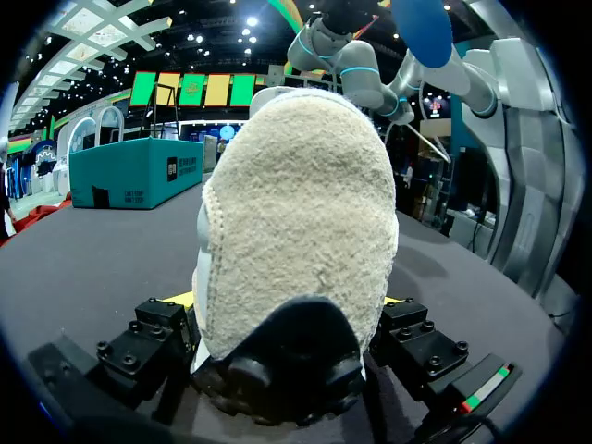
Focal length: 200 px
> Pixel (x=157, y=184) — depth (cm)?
32.5 centimetres
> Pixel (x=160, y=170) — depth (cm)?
33.0 centimetres
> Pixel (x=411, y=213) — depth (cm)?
284.9 centimetres
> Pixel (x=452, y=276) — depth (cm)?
18.4 centimetres
